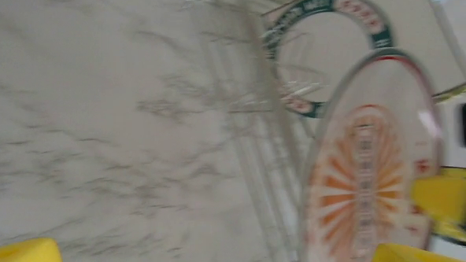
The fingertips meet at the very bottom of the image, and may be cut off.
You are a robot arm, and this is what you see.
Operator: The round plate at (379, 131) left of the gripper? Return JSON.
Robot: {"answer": false}
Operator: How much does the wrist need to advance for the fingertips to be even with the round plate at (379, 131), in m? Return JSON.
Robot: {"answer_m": 0.120}
